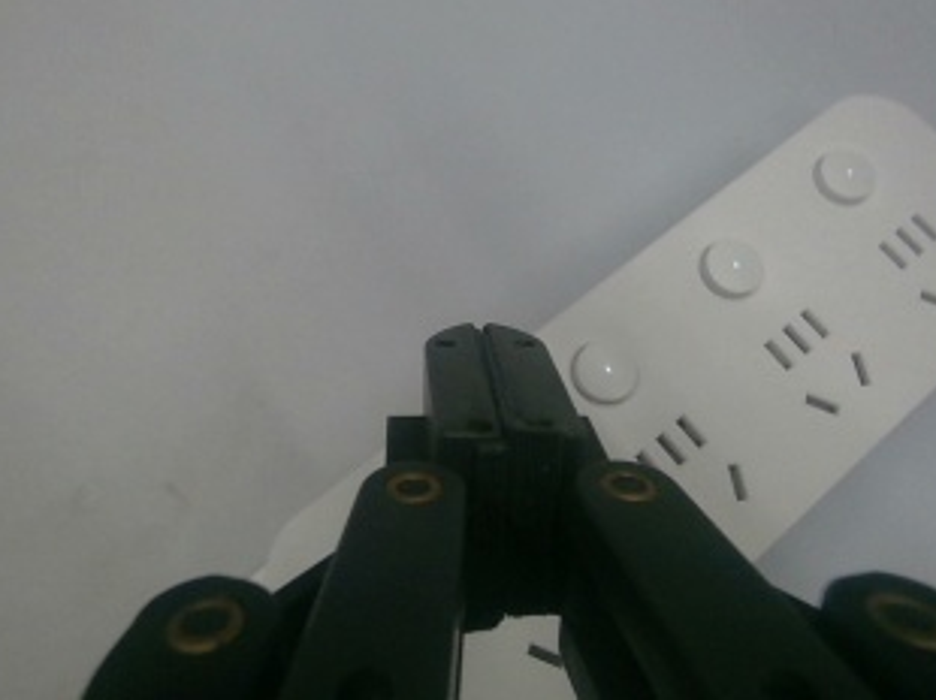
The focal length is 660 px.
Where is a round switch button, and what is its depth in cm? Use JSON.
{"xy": [605, 369], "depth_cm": 14.8}
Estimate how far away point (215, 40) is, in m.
0.209
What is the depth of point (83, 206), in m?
0.189
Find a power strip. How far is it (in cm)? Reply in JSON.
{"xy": [753, 351], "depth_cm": 15.2}
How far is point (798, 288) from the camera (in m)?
0.157
